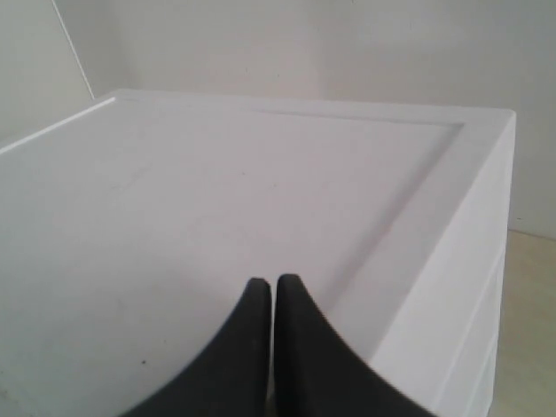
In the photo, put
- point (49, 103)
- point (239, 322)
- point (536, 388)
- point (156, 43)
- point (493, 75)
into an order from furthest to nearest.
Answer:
point (49, 103)
point (156, 43)
point (493, 75)
point (536, 388)
point (239, 322)

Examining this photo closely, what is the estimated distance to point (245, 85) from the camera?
0.656 metres

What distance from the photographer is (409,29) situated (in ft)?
1.488

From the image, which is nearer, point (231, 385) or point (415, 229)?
point (231, 385)

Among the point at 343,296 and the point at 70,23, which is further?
the point at 70,23

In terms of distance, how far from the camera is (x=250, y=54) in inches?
24.22

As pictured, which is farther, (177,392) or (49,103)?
(49,103)

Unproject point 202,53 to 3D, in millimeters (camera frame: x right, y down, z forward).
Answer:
(-118, -243, 680)

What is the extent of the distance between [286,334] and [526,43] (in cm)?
41.4

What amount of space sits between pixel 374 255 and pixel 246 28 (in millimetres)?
536

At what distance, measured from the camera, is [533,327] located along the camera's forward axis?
0.388 meters

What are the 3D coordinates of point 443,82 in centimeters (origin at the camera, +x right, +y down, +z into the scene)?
(17.6, -13.3, 46.1)

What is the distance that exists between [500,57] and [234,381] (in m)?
0.441

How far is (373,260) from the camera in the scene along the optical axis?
132 millimetres

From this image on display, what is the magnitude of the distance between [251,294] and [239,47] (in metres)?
0.577

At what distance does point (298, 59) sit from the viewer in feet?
1.857

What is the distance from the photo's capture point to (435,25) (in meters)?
0.434

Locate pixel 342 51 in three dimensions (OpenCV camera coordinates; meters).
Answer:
(0.077, -0.188, 0.517)

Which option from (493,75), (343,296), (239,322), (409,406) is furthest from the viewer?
(493,75)

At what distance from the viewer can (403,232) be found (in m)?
0.141

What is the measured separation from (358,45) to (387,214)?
1.318 ft

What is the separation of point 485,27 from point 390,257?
369 mm

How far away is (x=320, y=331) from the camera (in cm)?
8.9
